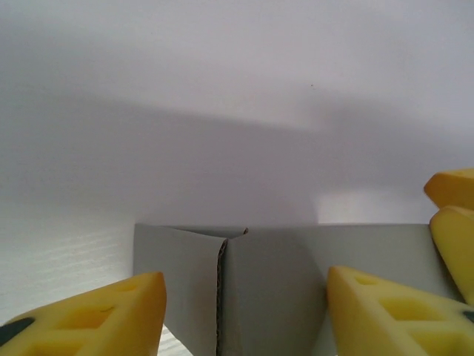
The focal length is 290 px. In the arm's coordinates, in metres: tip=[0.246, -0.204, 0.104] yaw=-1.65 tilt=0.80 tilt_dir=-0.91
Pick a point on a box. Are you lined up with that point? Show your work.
Box: pixel (281, 282)
Spot straight below the gripper: (240, 285)
Gap right in the picture ≈ 0.007 m
Gap up in the picture ≈ 0.003 m
Picture right, in the arm's axes = (cos(yaw), sin(yaw)) = (cos(-1.65), sin(-1.65)) = (-0.079, -0.997)
Picture up, in the arm's axes = (-sin(yaw), cos(yaw)) = (0.997, -0.079)
Move = gap right × picture right + gap up × picture up = 0.007 × (-0.079, -0.997) + 0.003 × (0.997, -0.079) = (0.002, -0.007) m
Goal = tip + move = (0.246, -0.204) + (0.002, -0.007) = (0.248, -0.211) m
Distance to move = √(0.002² + (-0.007)²) = 0.007 m
Lined up (within 0.02 m)? 0.007 < 0.02, so yes
